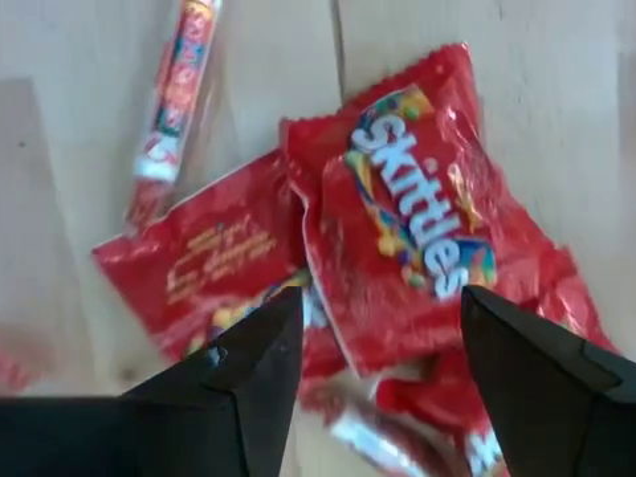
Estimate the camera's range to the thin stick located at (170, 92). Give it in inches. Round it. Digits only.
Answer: 5
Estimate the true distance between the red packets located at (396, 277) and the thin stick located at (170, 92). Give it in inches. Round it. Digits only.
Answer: 3
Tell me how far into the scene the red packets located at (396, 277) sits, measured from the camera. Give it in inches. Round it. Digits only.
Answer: 5
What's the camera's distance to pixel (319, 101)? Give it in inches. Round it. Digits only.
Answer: 5
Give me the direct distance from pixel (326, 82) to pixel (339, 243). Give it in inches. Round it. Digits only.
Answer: 2
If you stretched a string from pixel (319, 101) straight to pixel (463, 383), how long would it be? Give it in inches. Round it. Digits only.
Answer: 4
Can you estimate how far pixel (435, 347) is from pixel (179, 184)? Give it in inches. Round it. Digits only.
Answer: 4
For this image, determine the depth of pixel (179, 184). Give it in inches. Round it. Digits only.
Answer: 5
